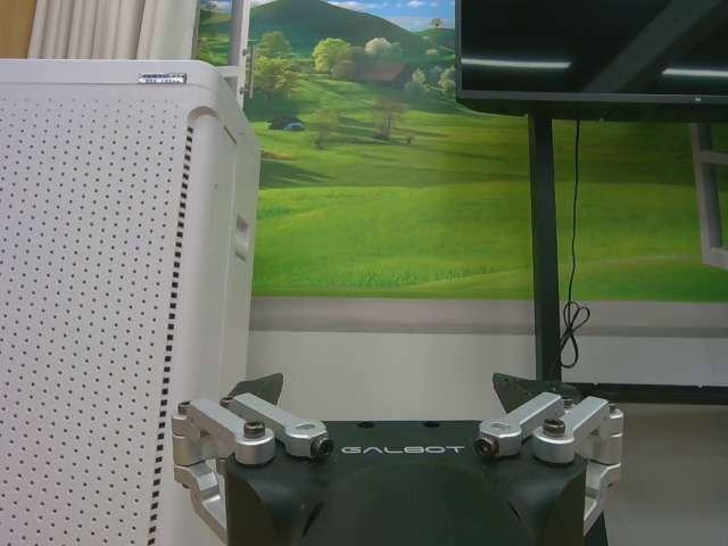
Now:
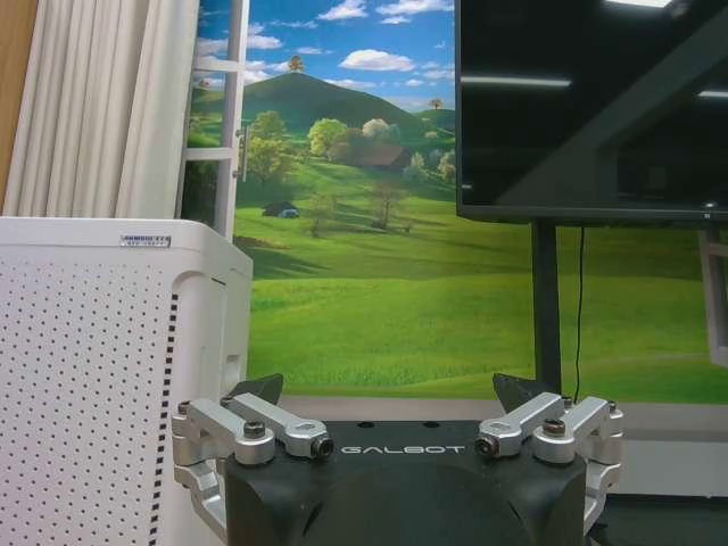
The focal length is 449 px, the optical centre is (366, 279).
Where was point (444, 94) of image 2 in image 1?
[444, 14]
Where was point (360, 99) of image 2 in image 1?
[362, 19]
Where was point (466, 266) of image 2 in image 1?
[466, 174]
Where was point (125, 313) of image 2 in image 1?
[143, 142]
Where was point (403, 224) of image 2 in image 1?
[404, 136]
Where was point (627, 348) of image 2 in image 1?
[622, 250]
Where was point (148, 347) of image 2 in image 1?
[165, 172]
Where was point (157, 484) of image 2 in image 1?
[173, 296]
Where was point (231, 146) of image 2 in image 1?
[238, 64]
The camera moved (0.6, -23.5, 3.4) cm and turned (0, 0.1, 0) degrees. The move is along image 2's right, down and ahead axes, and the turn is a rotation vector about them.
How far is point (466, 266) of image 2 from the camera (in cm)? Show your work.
In image 1: (466, 174)
Lens distortion: small
Corrected for the turn = (466, 174) rotated by (0, -0.1, 0) degrees = (465, 174)
Disparity in y = 174 - 266 = -92 px
Pixels from centre = 174 - 279 = -105 px
Depth = (focal length * move down - pixels from centre * move ahead) / disparity = (449 * (-23.5) - (-105) * 3.4) / (-92) = (-10551.5 - (-357)) / (-92) = -10194.5 / (-92) = 110.8 cm
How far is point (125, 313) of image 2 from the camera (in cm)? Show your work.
In image 1: (143, 142)
Lens distortion: small
Corrected for the turn = (143, 142) rotated by (0, -0.1, 0) degrees = (142, 142)
Disparity in y = 142 - 313 = -171 px
Pixels from centre = 142 - 279 = -137 px
Depth = (focal length * move down - pixels from centre * move ahead) / disparity = (449 * (-23.5) - (-137) * 3.4) / (-171) = (-10551.5 - (-465.8)) / (-171) = -10085.7 / (-171) = 59.0 cm
